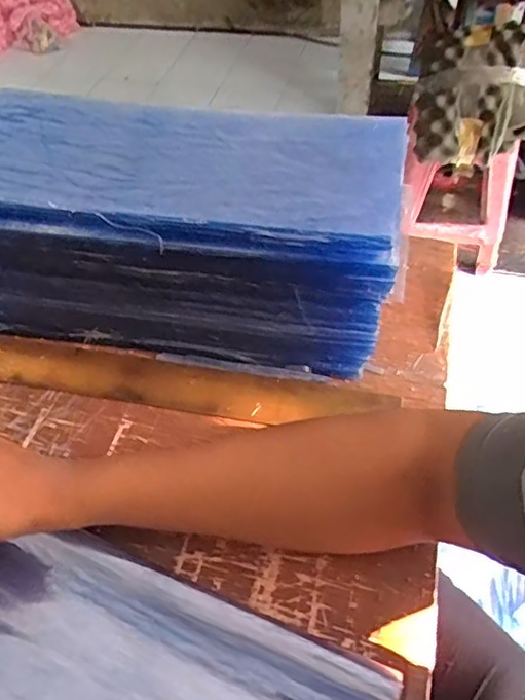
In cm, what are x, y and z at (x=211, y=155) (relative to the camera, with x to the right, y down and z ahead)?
(-4.2, -15.7, 49.1)

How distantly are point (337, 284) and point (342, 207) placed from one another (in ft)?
0.18

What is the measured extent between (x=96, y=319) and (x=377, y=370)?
0.26m

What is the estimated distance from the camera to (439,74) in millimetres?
1544

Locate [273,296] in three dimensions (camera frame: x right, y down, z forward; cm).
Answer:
(0.9, -4.2, 47.3)

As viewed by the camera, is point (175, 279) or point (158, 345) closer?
point (175, 279)

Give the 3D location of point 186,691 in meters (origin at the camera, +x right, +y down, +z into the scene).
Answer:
(-0.047, 0.209, 0.361)

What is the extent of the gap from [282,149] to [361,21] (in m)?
1.54

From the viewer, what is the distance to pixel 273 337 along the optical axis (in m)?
0.51

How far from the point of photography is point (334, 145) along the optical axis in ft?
1.60

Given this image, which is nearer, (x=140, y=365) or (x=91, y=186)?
(x=91, y=186)

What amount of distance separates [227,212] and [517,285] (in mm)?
1769

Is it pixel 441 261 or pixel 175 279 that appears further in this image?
pixel 441 261

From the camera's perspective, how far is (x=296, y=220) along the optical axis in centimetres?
42.8

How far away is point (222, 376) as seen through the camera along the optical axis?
0.53 metres

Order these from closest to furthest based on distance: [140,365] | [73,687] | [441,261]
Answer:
[73,687] < [140,365] < [441,261]

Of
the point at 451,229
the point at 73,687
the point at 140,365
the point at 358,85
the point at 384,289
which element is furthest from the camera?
the point at 358,85

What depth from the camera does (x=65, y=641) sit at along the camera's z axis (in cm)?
37.7

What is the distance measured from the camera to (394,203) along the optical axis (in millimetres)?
432

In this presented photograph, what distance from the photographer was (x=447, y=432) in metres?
0.41

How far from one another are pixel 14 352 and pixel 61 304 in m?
0.07

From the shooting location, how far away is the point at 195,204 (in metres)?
0.44

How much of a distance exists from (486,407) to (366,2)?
1.54 meters
